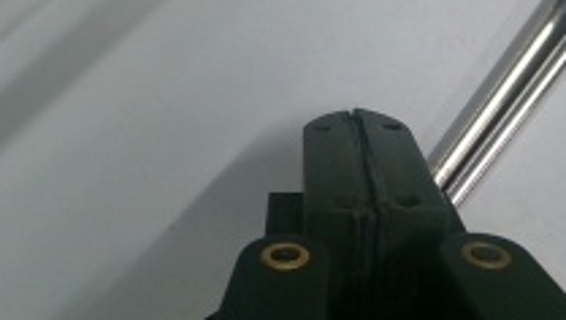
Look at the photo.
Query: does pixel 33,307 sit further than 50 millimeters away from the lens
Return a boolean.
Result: true
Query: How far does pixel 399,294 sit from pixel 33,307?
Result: around 66 millimeters
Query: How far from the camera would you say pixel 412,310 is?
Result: around 73 millimeters
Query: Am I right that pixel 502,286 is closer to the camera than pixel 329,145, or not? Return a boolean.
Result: true
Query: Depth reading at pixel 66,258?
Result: around 107 millimeters
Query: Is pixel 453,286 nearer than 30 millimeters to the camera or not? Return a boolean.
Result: false
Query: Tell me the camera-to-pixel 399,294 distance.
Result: around 73 millimeters
